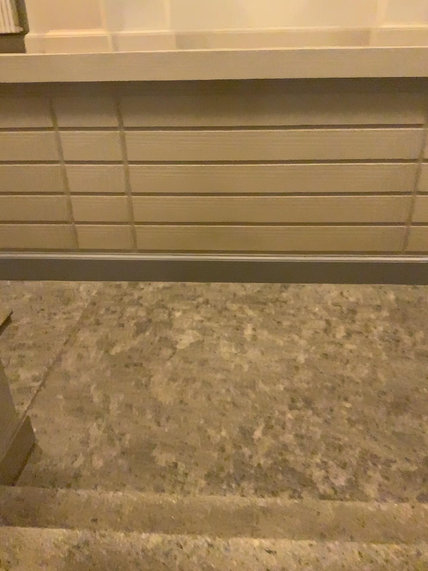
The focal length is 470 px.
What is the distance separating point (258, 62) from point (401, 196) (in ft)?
5.92

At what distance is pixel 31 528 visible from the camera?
2264 mm

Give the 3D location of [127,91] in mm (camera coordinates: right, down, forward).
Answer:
(-757, -1652, 4176)

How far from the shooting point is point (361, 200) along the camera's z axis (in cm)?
451

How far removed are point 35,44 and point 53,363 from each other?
8.86 ft

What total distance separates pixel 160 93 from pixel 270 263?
76.1 inches

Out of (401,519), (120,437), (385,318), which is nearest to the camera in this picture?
(401,519)

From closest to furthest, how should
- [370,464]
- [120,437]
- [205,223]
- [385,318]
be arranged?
[370,464], [120,437], [385,318], [205,223]

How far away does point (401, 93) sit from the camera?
13.3 feet

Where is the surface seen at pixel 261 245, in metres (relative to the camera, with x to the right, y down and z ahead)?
(0.48, -0.34, 4.80)

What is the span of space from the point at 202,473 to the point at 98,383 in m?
1.18

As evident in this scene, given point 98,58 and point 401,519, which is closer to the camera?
point 401,519

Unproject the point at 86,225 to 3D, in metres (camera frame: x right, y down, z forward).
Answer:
(-1.27, -0.55, 4.79)

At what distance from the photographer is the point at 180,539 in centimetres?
217

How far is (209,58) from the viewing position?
399 centimetres

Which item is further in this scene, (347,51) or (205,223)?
(205,223)

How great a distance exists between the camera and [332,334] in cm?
409

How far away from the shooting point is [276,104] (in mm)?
4172

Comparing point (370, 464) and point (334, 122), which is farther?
point (334, 122)

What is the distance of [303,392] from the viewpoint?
3.44 m

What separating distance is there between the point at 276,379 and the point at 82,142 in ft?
9.06

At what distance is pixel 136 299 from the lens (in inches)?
185

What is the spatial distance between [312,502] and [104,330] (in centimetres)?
236
